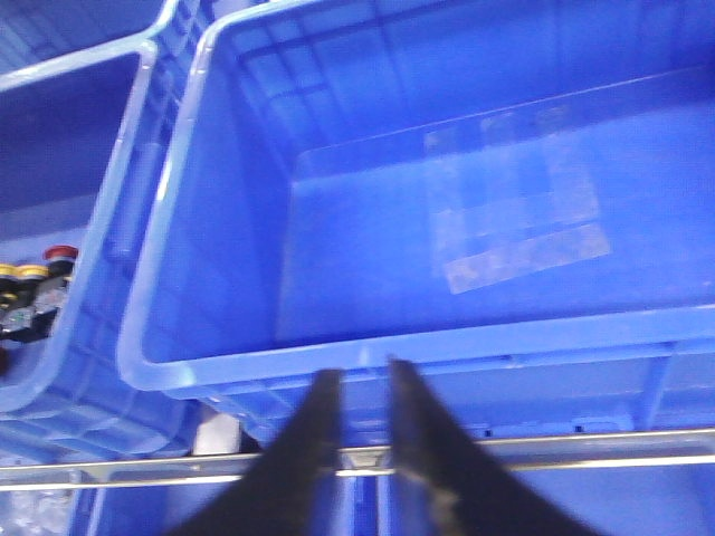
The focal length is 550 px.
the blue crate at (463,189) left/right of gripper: right
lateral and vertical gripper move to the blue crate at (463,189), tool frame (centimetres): 9.4 right; 4.9 down
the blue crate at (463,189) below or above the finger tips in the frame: above
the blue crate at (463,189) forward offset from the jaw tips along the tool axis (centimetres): 39.7
